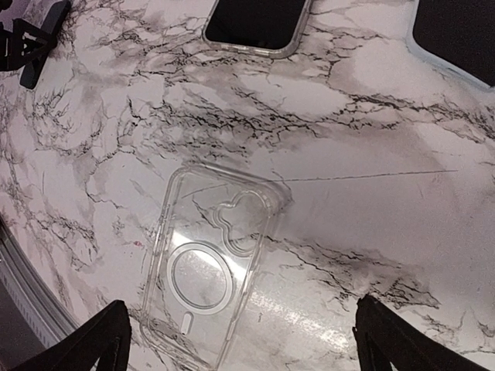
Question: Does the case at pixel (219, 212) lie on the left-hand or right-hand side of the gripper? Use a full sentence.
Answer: To center on the case at pixel (219, 212), the arm must translate left.

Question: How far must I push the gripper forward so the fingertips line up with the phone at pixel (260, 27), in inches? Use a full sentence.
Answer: Measured along the approach axis, the fingertips are short of the phone at pixel (260, 27) by 5.3 in.

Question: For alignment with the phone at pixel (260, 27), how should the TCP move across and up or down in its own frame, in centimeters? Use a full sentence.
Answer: The in-plane displacement from the gripper axis to the phone at pixel (260, 27) amounts to 1.3 cm to the right and 11.4 cm up.

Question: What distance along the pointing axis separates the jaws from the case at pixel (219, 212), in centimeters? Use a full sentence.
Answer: The remaining forward travel before the fingers are even with the case at pixel (219, 212) is 9.2 cm.

